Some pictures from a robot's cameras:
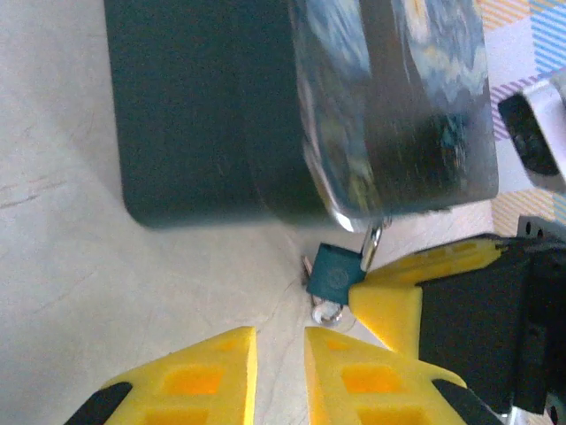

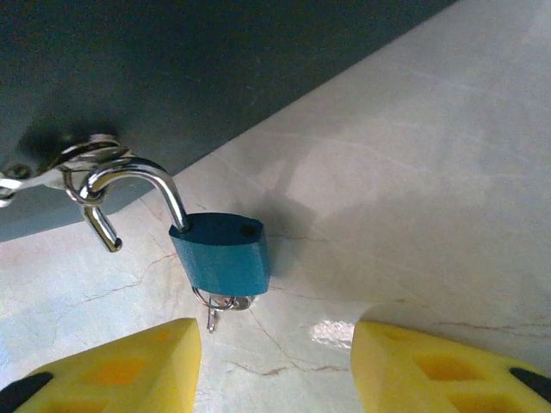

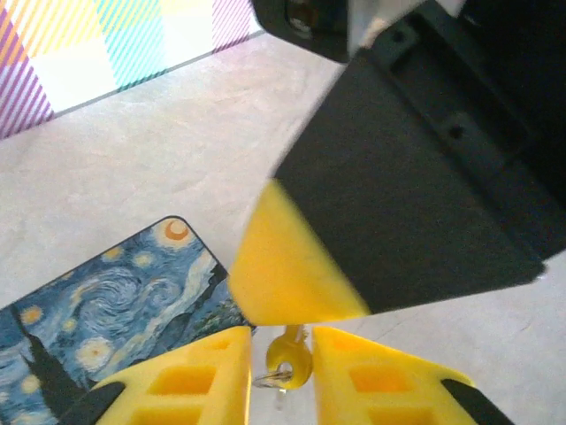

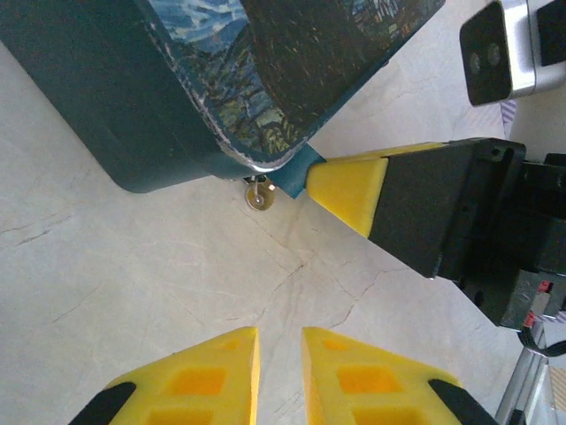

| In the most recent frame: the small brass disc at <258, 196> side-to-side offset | Left by 1.0 cm. |
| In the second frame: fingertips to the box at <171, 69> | 7.1 cm. |
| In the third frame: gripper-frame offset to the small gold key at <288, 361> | Right by 0.2 cm, then down by 0.6 cm, then back by 0.0 cm. |
